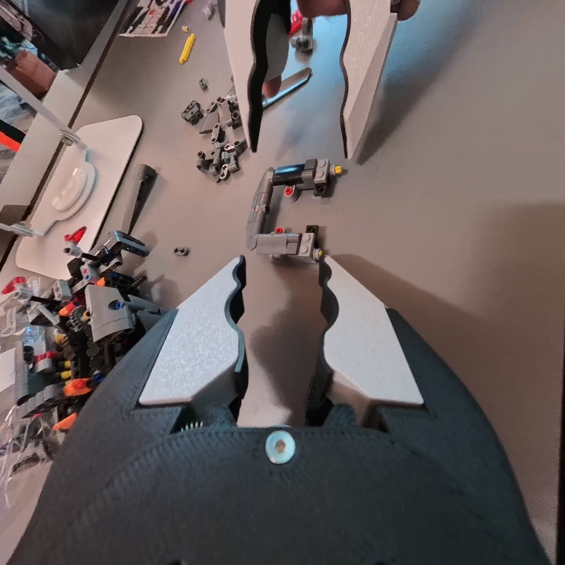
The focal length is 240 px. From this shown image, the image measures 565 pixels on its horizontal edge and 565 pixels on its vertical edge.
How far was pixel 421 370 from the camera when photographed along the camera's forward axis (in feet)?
0.227

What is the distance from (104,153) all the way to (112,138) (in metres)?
0.024

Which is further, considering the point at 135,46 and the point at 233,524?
the point at 135,46

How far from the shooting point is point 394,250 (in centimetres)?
14.6

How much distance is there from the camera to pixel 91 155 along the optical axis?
0.324 m

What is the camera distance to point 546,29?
0.145 metres

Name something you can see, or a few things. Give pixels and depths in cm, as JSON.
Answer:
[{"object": "C-shaped grey brick assembly", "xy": [259, 208], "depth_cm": 17.6}, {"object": "grey table", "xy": [443, 275], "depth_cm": 13.2}, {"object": "counter", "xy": [443, 244], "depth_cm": 13.6}]

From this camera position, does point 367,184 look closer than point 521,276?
No

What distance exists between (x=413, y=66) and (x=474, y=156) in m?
0.092

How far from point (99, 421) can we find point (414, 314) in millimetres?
141

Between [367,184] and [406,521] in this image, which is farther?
[367,184]

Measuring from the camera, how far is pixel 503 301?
0.392ft

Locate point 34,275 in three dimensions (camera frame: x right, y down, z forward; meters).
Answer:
(-0.320, -0.009, 0.306)

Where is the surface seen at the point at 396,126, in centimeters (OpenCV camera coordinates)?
(8.0, -11.0, 16.7)

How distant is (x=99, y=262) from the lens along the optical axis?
20.8 centimetres

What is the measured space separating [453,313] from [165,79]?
1.361ft

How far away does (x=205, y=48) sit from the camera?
29.2 centimetres

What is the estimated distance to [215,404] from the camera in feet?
0.222
